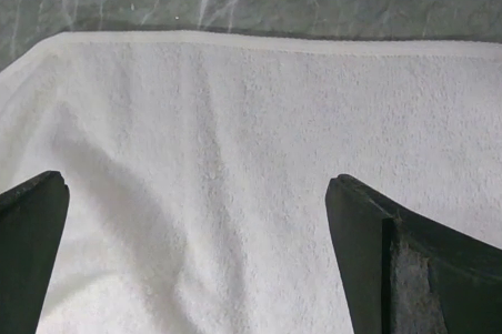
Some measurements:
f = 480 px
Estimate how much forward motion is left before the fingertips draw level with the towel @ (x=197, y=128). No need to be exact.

4 inches

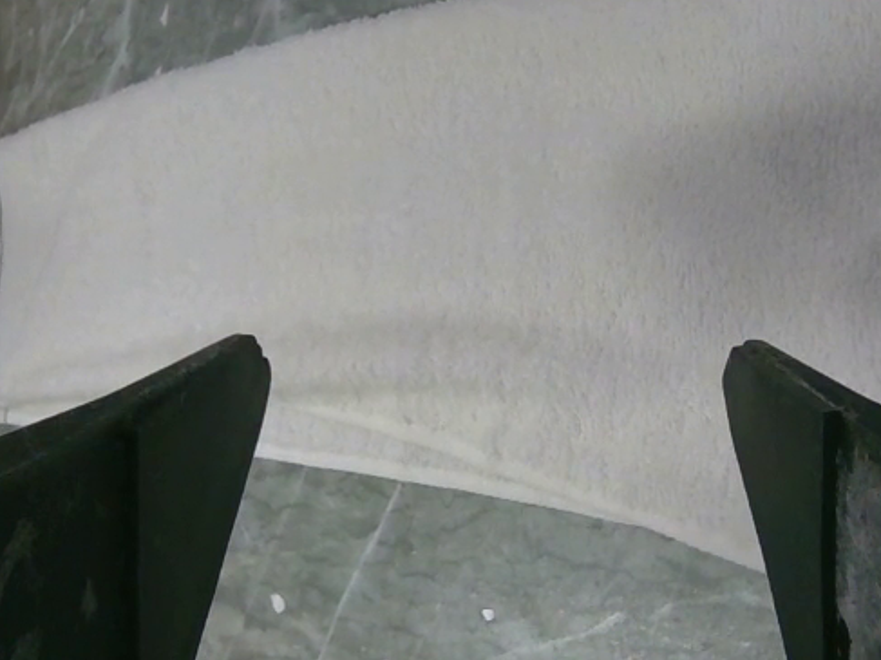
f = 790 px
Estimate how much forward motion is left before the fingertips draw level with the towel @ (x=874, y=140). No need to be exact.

2 inches

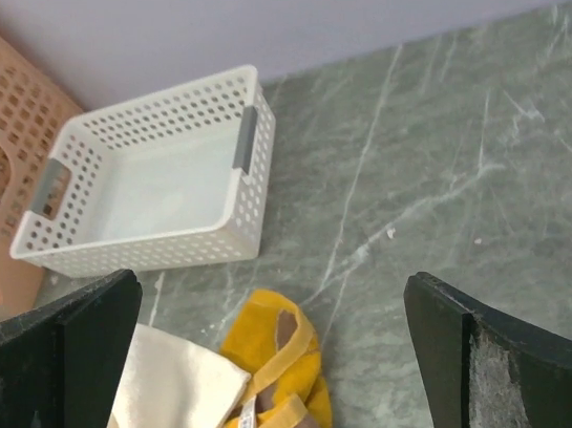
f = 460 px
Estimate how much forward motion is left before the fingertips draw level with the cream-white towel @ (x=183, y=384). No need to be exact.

3 inches

